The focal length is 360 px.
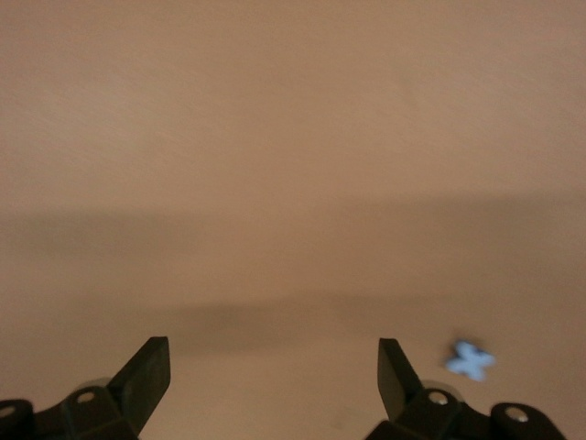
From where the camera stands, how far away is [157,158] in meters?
0.233

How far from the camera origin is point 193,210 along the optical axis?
9.40 inches

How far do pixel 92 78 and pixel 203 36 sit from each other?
7.7 cm

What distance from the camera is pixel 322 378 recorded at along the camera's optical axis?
257 millimetres

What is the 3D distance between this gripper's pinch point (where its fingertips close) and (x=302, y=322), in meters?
0.088

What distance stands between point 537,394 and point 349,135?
233 mm

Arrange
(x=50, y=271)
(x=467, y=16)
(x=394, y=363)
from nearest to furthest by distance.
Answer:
(x=394, y=363) < (x=467, y=16) < (x=50, y=271)

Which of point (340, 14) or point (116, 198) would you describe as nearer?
point (340, 14)

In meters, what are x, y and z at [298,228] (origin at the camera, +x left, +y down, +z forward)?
(-0.001, 0.003, 0.240)

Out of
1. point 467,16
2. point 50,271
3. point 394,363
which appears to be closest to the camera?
point 394,363

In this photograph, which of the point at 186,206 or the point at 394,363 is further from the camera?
the point at 186,206

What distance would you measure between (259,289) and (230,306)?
0.025 metres

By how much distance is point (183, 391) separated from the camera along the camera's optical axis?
261 millimetres

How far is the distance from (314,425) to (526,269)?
7.44 inches

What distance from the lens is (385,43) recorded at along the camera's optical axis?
8.66 inches

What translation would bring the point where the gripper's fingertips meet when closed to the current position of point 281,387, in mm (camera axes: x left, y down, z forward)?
(0, 57, 95)

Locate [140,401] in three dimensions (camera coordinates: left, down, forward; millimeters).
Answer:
(54, 62, 123)

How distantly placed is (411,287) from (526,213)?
0.091 metres

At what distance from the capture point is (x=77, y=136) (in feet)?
0.761

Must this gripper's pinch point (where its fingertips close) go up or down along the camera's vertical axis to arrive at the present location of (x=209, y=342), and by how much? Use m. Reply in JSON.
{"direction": "down", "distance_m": 0.023}

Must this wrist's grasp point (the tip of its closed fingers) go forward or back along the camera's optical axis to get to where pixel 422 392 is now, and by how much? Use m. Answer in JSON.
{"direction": "back", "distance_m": 0.055}

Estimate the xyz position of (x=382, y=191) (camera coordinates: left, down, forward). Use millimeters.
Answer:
(-57, -22, 235)

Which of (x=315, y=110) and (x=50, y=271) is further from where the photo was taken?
(x=50, y=271)

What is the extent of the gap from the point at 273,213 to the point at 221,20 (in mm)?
125

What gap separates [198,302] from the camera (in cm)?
24.9

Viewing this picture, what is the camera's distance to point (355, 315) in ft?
0.817

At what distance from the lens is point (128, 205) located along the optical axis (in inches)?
9.40
